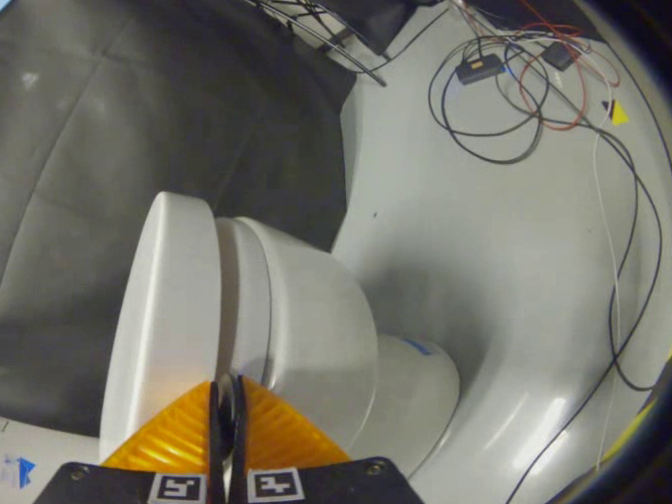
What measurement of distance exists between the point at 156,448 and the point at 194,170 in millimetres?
629

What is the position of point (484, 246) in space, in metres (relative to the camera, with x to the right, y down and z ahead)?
(0.238, -0.010, 0.485)

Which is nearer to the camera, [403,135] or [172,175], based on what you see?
[172,175]

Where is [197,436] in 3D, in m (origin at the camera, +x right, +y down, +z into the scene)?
(-0.040, 0.070, 0.086)

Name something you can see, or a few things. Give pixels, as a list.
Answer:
- bowl [314, 326]

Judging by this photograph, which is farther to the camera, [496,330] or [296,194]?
[296,194]

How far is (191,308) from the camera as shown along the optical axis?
5.30 inches

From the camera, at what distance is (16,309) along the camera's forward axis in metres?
0.428

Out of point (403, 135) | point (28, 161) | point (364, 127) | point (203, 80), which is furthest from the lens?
point (364, 127)

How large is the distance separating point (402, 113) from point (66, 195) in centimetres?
80.6

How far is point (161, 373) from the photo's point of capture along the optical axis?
0.116 m

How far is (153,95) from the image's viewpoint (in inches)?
20.35

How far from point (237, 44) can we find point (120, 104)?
34.3cm

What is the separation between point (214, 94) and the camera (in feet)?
1.954

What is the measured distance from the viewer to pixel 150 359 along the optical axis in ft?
0.377

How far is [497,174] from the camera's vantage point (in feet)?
1.677

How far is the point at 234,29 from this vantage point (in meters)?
0.623

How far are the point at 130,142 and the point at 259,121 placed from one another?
11.30 inches
